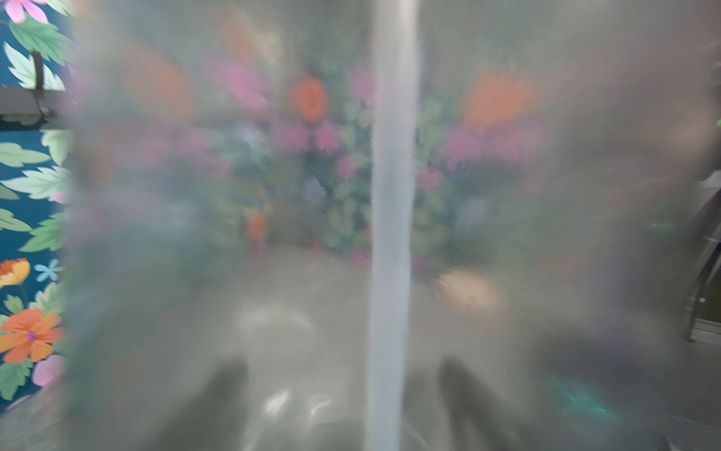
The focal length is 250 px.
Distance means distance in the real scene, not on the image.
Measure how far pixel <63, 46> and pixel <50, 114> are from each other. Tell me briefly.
Straight line: 4 inches.

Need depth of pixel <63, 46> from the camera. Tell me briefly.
It's roughly 16 inches from the lens.

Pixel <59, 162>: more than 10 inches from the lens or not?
Yep

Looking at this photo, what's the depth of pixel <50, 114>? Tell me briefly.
The camera is 16 inches from pixel <50, 114>.

